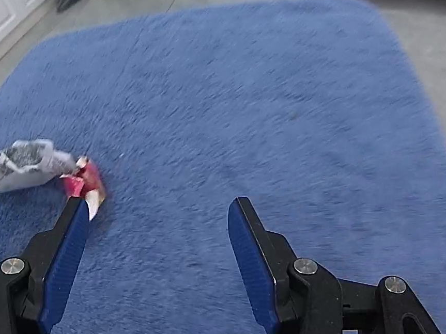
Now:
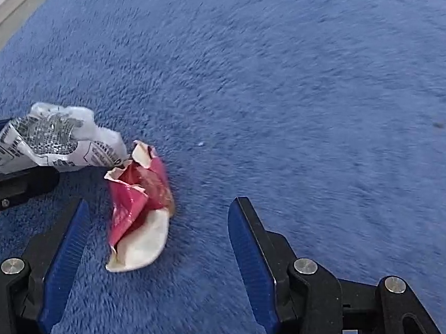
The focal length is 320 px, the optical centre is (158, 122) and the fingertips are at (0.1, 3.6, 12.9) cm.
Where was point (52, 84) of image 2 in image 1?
[25, 131]
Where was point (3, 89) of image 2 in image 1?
out of view
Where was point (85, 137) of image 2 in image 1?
[47, 154]
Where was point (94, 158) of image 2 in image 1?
[54, 168]
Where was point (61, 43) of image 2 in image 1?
[29, 102]
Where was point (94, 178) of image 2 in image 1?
[58, 186]
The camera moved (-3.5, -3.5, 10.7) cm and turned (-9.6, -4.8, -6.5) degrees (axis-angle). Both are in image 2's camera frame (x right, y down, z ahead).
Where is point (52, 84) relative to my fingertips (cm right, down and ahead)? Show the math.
Match in image 1: (25, 131)
Lens distortion: too large to triangulate
Estimated depth: about 27.5 cm
Right of the camera: about -9.4 cm
Down from the camera: about -3.4 cm
From the fingertips = (right, down, depth) - fingertips = (-9.4, -3.4, 27.5) - (0.1, 3.6, 12.9) = (-9.5, -7.0, 14.6) cm
Would closing now pinch that exact spot? no
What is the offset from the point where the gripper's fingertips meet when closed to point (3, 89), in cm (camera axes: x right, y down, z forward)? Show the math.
Match in image 1: out of view, so can't triangulate
Estimated depth: about 29.6 cm
Right of the camera: about -15.6 cm
Down from the camera: about -3.4 cm
From the fingertips = (right, down, depth) - fingertips = (-15.6, -3.4, 29.6) - (0.1, 3.6, 12.9) = (-15.7, -7.0, 16.7) cm
Would closing now pinch that exact spot? no
